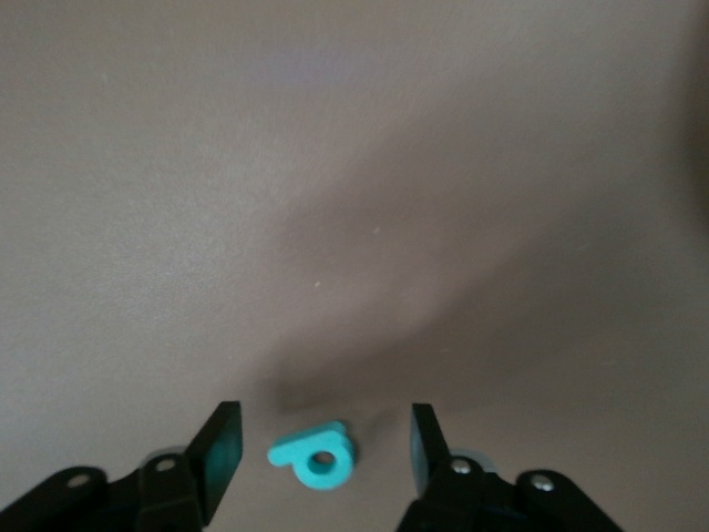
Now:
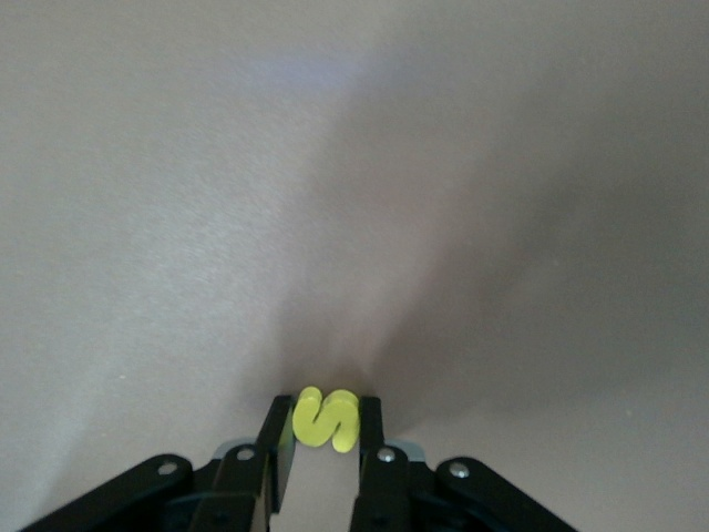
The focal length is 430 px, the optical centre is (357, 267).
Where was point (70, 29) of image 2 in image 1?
[179, 396]
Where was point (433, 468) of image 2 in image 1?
on the gripper
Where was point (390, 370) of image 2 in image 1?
out of view
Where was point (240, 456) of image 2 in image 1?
on the gripper
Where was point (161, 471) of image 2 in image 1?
on the gripper
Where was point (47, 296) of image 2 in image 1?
out of view
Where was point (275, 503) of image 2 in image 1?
on the gripper
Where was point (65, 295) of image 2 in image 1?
out of view
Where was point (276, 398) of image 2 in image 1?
on the gripper
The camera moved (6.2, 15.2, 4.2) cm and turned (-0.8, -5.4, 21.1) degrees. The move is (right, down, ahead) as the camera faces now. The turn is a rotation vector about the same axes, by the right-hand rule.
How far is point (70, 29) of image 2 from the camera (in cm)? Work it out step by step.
Same point in image 1: (179, 396)
Lens distortion: small
With the camera's turn undone = (179, 396) rotated by (0.8, 5.4, -21.1) degrees = (279, 432)
Parallax in y = 432 - 29 = 403 px
Pixels from centre = 432 - 267 = 165 px
Depth = (focal length * move down - pixels from centre * move ahead) / parallax = (430 * 15.2 - 165 * 4.2) / 403 = (6536 - 693) / 403 = 5843 / 403 = 14.5 cm
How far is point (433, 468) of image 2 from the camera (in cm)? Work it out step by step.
Same point in image 1: it moves with the camera, so can't triangulate
Depth by eye ≈ 16.0 cm
